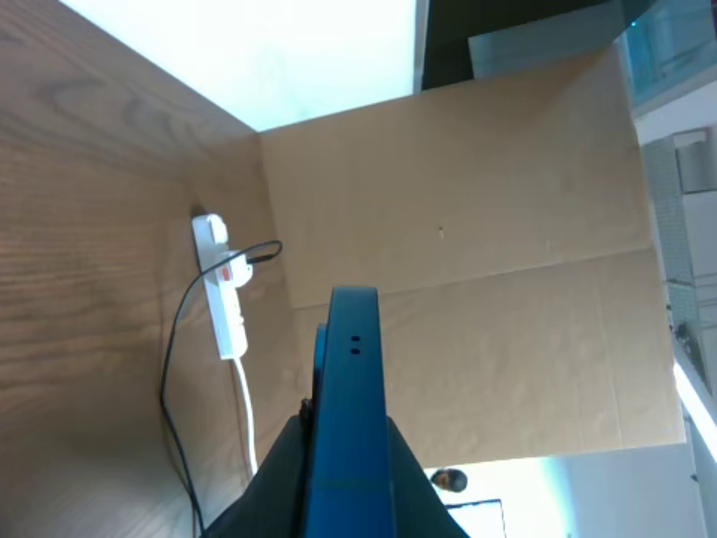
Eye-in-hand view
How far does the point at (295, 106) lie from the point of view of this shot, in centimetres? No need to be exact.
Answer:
97 centimetres
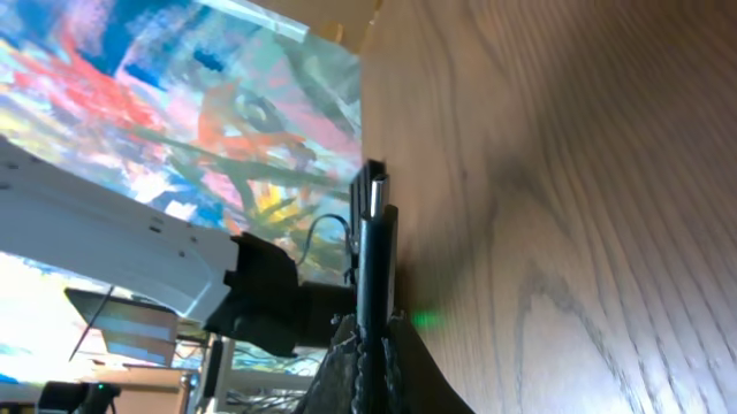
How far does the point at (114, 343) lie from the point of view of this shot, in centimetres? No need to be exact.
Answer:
206 centimetres
